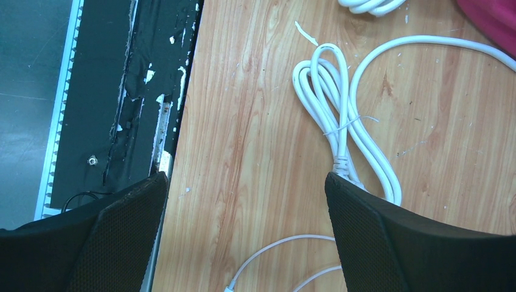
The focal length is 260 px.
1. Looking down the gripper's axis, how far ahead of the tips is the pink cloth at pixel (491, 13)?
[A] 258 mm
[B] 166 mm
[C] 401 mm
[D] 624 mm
B
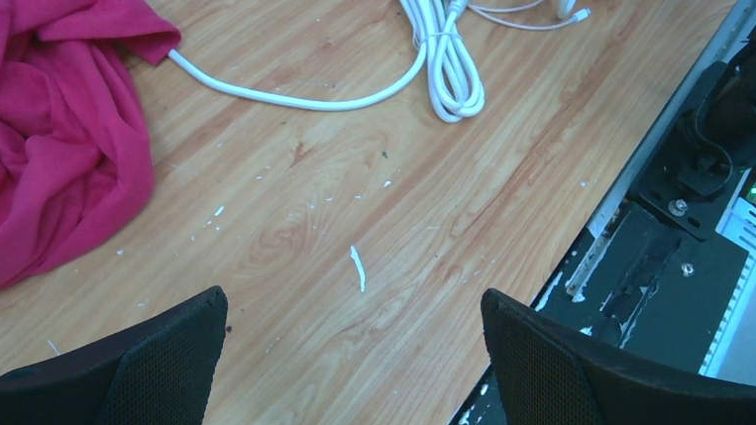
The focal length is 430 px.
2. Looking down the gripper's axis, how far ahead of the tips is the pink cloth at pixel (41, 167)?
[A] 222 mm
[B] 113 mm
B
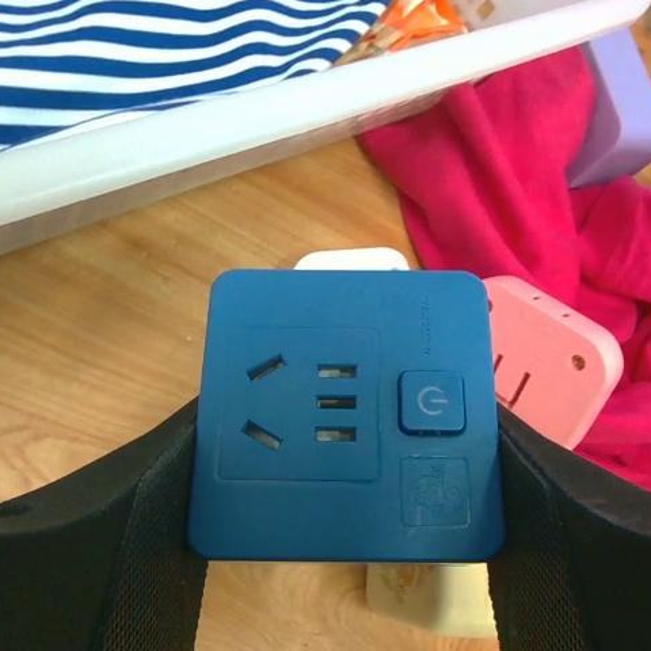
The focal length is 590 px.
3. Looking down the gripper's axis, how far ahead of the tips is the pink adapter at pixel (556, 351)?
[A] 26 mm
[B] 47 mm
B
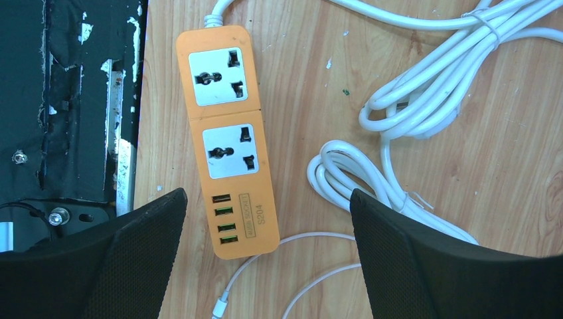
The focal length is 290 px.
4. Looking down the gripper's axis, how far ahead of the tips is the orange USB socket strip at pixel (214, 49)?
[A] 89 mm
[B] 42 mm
A
